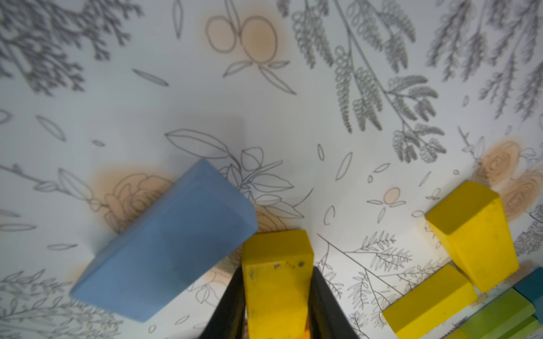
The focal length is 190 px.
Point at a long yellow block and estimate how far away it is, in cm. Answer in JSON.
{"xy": [445, 292], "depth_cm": 13.0}
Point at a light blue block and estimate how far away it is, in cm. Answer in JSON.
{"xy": [198, 221], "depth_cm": 6.2}
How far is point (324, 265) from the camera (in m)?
0.108
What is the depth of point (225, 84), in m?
0.060
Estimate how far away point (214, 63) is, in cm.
5.7
